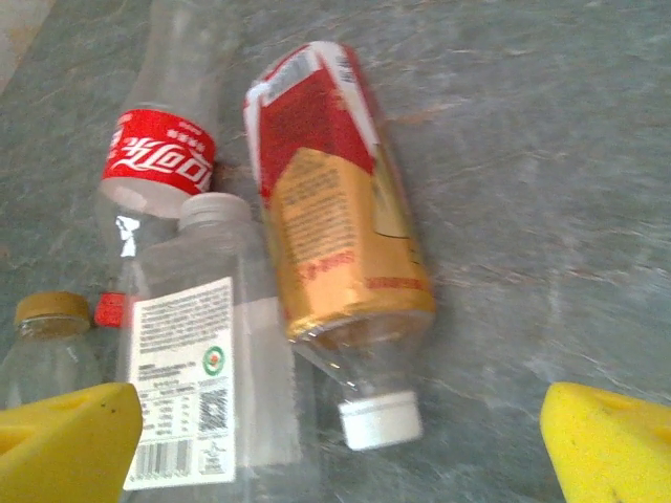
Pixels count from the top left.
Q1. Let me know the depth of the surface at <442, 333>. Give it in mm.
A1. 194 millimeters

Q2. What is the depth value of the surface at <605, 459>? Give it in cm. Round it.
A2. 7 centimeters

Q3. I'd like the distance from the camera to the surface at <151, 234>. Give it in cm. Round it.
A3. 24 centimeters

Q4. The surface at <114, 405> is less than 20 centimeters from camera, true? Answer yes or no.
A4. yes

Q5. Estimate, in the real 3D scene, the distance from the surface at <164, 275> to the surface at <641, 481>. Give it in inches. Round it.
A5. 8 inches

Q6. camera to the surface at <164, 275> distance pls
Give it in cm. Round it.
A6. 21 centimeters

